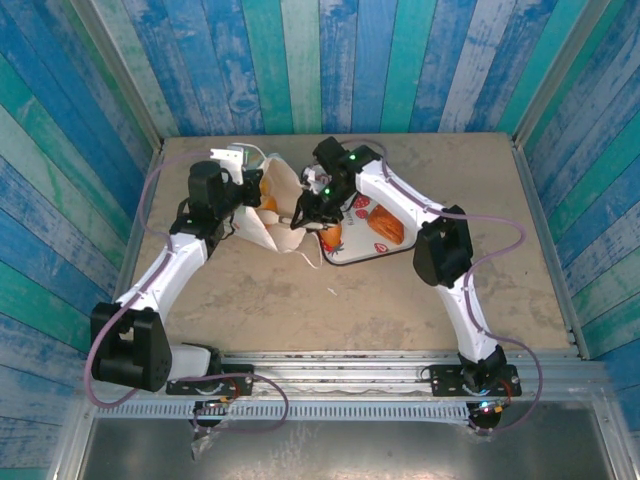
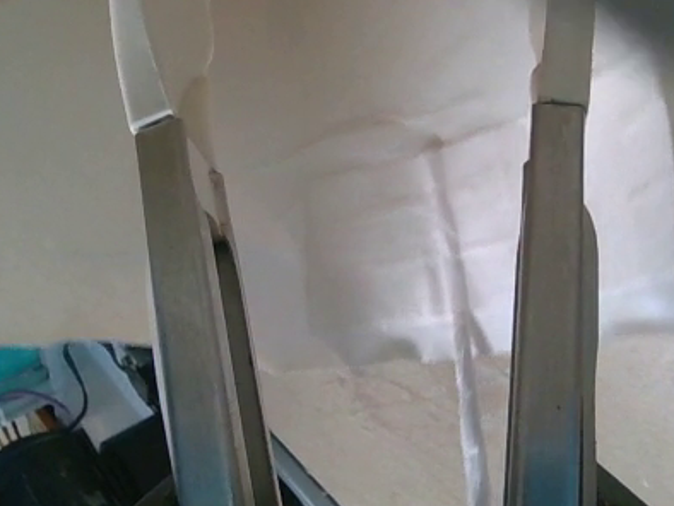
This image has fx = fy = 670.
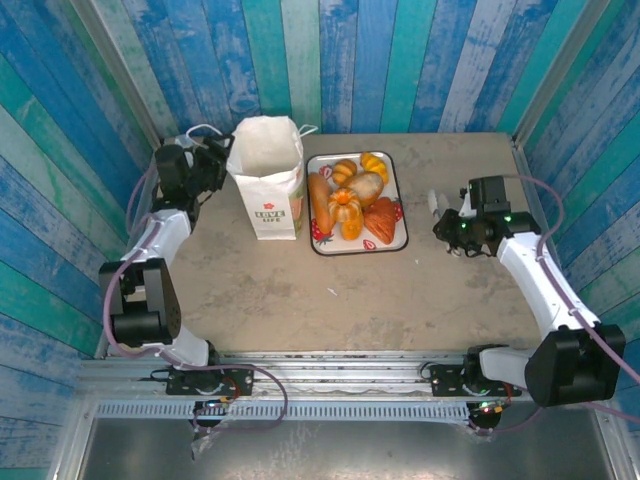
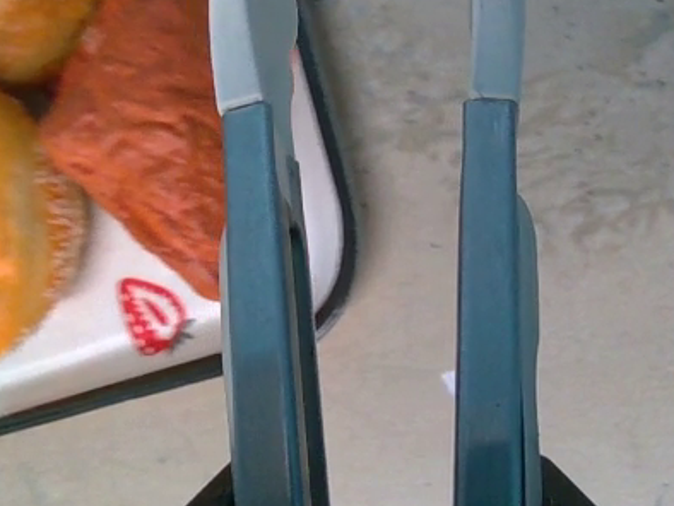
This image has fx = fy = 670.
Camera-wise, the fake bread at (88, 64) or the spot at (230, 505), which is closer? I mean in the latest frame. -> The spot at (230, 505)
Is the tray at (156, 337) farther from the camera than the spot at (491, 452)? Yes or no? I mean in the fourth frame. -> Yes
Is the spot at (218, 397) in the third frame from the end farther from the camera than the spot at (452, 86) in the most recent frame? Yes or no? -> No
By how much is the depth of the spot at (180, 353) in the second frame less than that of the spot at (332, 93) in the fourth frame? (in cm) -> 17.0 centimetres
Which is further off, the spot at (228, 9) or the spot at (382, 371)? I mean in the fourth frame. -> The spot at (382, 371)
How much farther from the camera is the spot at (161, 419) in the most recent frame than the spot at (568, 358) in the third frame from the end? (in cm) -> 21.4 centimetres
